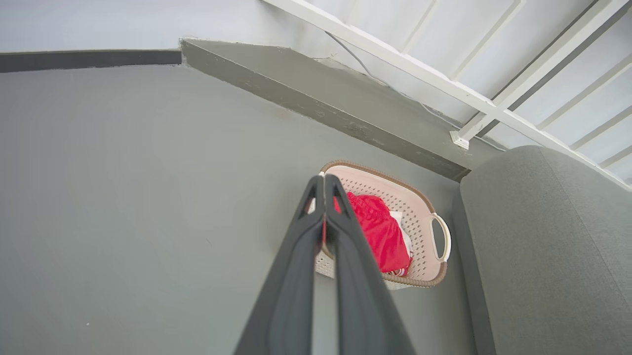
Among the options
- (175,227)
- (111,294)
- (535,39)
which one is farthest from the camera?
(535,39)

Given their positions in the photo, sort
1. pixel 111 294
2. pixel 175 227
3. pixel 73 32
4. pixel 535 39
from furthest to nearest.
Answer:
pixel 535 39, pixel 73 32, pixel 175 227, pixel 111 294

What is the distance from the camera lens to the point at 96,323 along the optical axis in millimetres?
335

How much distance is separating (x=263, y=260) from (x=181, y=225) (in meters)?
0.175

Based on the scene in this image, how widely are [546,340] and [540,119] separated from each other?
3.044ft

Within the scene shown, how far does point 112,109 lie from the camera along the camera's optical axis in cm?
55.4

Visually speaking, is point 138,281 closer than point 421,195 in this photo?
Yes

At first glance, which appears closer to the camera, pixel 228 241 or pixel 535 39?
pixel 228 241

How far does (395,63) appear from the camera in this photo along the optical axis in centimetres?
75.5

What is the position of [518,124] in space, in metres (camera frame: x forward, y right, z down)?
(0.836, 0.723, -0.160)

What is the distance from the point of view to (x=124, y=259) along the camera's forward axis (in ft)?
1.302

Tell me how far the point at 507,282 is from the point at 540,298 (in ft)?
0.215

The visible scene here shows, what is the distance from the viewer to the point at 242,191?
0.556 m

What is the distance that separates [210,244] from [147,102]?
410mm

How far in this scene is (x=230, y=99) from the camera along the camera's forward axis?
716 mm

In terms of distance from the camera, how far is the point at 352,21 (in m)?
0.712

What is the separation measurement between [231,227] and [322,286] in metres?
0.219

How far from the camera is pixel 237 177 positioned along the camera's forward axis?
57.3cm

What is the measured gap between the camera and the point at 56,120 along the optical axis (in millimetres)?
487

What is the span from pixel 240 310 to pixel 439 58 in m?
0.957

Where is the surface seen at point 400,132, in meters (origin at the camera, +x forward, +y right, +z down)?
(0.815, 0.287, -0.125)

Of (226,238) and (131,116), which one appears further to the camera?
(131,116)

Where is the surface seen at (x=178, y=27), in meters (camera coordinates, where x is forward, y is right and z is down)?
(0.643, -0.372, -0.389)
